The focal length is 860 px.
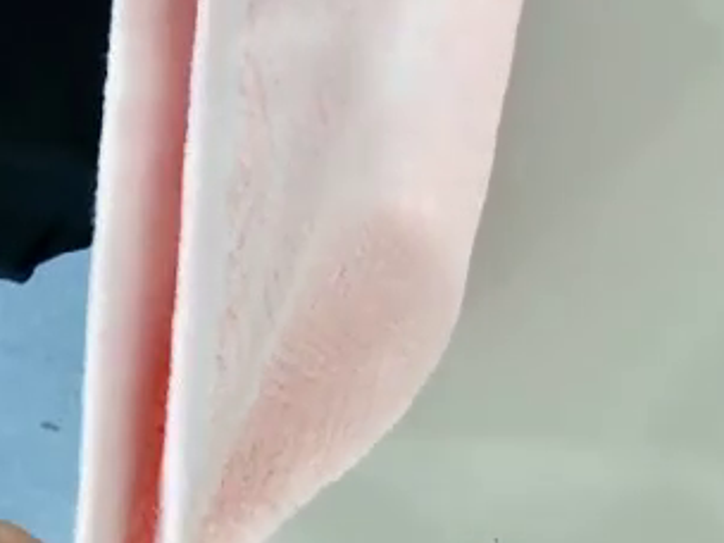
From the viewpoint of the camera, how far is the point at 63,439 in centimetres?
176.8

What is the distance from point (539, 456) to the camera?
0.59m

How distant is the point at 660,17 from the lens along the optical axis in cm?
53.1

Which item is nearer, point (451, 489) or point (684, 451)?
point (684, 451)

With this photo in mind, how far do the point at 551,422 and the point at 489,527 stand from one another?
9.0cm

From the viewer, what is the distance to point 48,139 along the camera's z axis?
588mm

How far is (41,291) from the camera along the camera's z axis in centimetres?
174.1

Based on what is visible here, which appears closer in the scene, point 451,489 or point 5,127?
point 5,127

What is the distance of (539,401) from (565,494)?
69 millimetres

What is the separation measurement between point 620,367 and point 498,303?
94 mm

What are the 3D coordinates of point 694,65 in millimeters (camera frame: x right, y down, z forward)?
(219, -135, 529)

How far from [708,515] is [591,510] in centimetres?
8.4

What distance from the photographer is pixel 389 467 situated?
24.34 inches

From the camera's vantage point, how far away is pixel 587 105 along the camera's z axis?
0.55m

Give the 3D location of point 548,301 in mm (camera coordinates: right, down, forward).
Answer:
(126, 19, 574)

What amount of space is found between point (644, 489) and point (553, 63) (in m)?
0.29

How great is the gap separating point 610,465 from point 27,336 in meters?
1.49

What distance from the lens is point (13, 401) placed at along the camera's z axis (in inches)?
70.83

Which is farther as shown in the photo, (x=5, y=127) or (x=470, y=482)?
(x=470, y=482)

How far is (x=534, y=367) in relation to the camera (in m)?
0.58

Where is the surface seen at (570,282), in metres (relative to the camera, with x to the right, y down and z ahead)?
(0.140, 0.006, 0.568)
